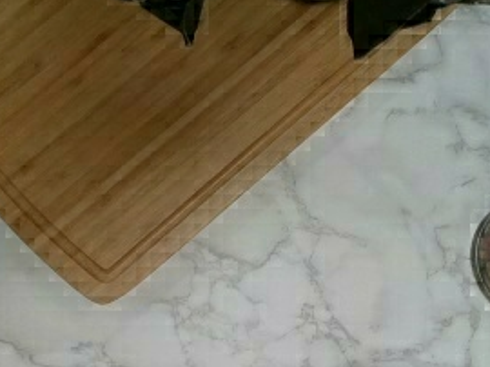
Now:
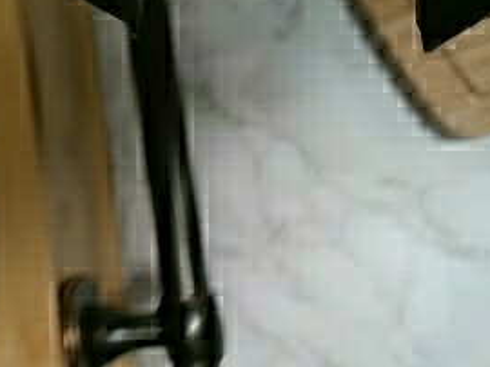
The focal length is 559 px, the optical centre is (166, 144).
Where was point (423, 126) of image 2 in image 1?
[89, 298]
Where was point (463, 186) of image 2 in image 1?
[128, 330]
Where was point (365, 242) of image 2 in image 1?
out of view
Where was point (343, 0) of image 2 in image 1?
[8, 227]
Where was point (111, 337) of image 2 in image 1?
out of view
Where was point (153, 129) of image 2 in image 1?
out of view
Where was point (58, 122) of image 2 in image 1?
out of view
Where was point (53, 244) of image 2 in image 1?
out of view
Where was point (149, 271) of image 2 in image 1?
out of view
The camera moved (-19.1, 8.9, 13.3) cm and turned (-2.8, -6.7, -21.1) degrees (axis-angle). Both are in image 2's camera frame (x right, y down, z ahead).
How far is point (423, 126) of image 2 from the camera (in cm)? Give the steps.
Match in image 1: (89, 298)
Lens distortion: small
Corrected for the turn = (89, 298) rotated by (2.8, 6.7, 21.1) degrees = (110, 242)
Shift in x = 110 - 423 = -313 px
Pixels from centre = 110 - 166 = -56 px
Depth = (focal length · move right - pixels from centre · move ahead) / shift = (559 · (-19.1) - (-56) · 13.3) / (-313) = (-10676.9 - (-744.8)) / (-313) = -9932.1 / (-313) = 31.7 cm
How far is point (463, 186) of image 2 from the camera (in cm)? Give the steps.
Match in image 1: (128, 330)
Lens distortion: small
Corrected for the turn = (128, 330) rotated by (2.8, 6.7, 21.1) degrees = (134, 286)
Shift in x = 134 - 463 = -329 px
Pixels from centre = 134 - 166 = -32 px
Depth = (focal length · move right - pixels from centre · move ahead) / shift = (559 · (-19.1) - (-32) · 13.3) / (-329) = (-10676.9 - (-425.6)) / (-329) = -10251.3 / (-329) = 31.2 cm
